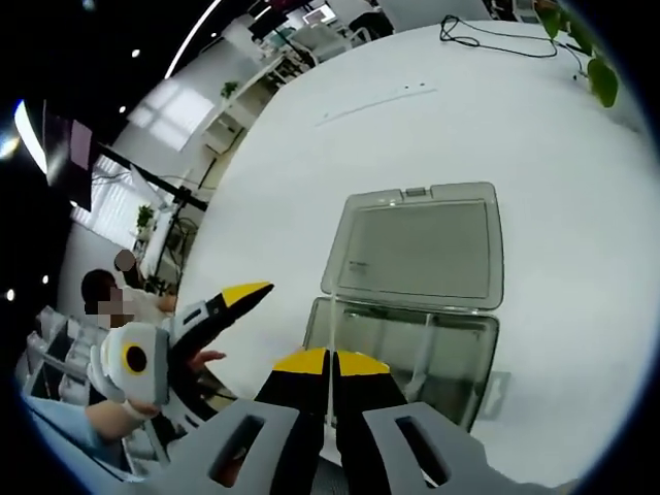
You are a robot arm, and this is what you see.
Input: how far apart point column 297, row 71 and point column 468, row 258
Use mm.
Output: Somewhere around 4117 mm.
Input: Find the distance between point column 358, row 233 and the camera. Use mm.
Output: Point column 358, row 233 sits about 227 mm away.
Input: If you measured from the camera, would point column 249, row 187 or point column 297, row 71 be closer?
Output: Going with point column 249, row 187.
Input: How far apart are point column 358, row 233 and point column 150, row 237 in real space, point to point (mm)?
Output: Estimated: 3283 mm.
